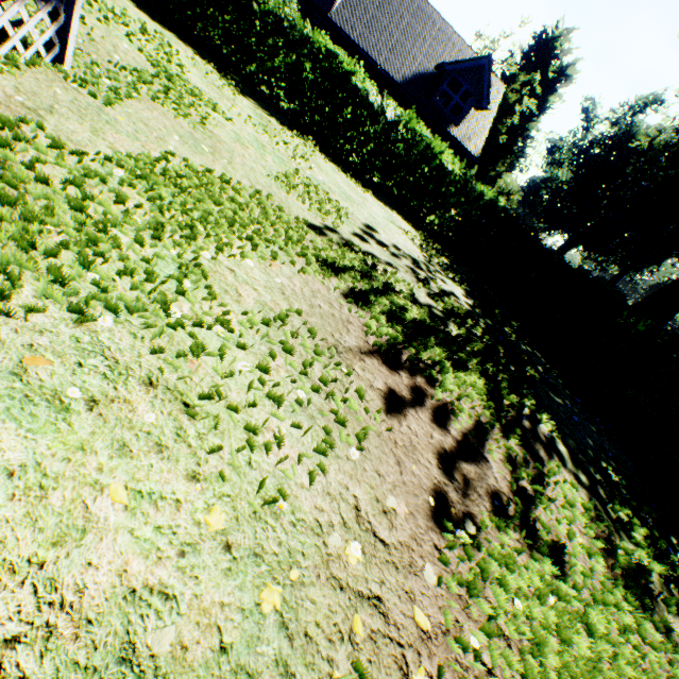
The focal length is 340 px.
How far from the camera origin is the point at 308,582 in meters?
1.62

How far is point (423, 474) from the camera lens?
2.75m

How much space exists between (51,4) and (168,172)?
6.48 ft

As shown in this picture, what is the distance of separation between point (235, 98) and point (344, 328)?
7844mm

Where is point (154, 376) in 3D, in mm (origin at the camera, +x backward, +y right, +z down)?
(-1905, -1034, 208)

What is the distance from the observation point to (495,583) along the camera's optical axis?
2299 mm

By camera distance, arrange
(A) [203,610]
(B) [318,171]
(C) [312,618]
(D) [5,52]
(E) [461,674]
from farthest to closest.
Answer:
1. (B) [318,171]
2. (D) [5,52]
3. (E) [461,674]
4. (C) [312,618]
5. (A) [203,610]

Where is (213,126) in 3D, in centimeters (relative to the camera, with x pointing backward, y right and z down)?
(-597, -222, -374)

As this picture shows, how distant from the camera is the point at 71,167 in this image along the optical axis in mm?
2709

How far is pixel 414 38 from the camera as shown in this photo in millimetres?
18995

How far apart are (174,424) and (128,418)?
0.22 meters

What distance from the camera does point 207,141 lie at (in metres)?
5.36

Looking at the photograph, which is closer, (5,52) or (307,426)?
(307,426)

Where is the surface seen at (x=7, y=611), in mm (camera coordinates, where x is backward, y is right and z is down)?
(-1050, -1020, 837)

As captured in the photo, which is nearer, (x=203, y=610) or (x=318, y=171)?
(x=203, y=610)

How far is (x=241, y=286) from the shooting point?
309 cm

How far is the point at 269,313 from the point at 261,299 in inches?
8.1

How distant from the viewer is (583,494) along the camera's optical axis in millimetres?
4282

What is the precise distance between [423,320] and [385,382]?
6.50ft

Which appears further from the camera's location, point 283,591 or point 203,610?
point 283,591

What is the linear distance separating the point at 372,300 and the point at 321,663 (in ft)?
12.3

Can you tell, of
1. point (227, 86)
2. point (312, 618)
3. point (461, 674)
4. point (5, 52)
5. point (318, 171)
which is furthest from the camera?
point (227, 86)

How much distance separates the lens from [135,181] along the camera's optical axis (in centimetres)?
326
